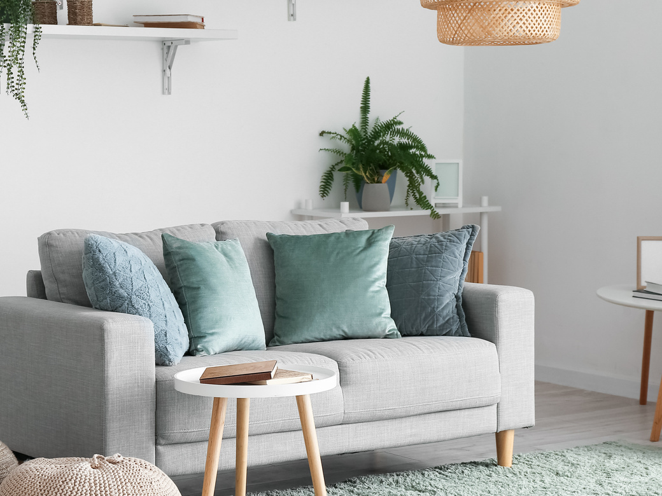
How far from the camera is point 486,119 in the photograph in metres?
5.98

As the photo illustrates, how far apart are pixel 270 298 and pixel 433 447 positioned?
0.85m

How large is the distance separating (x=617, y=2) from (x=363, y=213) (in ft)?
4.82

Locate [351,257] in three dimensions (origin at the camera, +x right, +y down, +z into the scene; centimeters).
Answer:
(7, 3, 391)

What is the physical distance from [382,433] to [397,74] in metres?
2.65

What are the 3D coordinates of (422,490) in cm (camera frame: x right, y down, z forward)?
(27, 73, 353)

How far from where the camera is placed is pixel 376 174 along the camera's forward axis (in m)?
5.52

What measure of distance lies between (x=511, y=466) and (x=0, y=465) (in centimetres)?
169

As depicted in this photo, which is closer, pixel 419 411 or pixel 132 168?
pixel 419 411

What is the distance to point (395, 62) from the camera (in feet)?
19.1

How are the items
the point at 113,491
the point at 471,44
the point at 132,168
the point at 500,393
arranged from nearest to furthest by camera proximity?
the point at 113,491, the point at 471,44, the point at 500,393, the point at 132,168

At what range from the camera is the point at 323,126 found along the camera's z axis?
18.3 ft

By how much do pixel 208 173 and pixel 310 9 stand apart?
941 mm

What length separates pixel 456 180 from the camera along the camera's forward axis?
18.7 ft

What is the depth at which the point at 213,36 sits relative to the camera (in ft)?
16.1

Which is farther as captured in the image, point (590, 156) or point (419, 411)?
point (590, 156)

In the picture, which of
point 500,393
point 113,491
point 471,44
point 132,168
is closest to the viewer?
point 113,491

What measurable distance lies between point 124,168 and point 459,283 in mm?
1737

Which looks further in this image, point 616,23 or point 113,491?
point 616,23

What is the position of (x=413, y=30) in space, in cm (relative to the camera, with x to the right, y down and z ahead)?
(40, -107, 584)

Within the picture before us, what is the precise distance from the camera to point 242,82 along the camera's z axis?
5326mm

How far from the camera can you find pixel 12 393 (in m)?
3.51

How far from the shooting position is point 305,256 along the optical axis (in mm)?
3890
